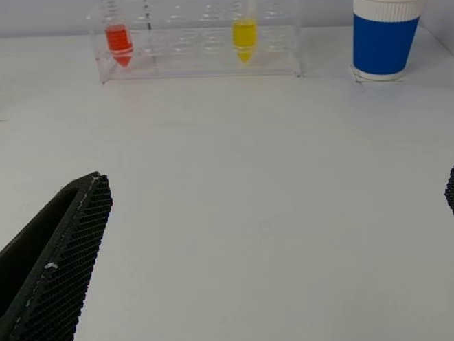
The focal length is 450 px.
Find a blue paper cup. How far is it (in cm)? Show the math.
Pixel: (389, 0)
Endpoints: (353, 30), (415, 30)
Span in the image = 415 - 353 = 62 px
Actual span ≈ 6.3 cm
Depth = focal length * actual span / span in the image = 450 * 6.3 / 62 = 45.7 cm
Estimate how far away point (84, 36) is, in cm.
66.4
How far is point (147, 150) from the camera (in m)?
0.403
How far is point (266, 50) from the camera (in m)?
0.540
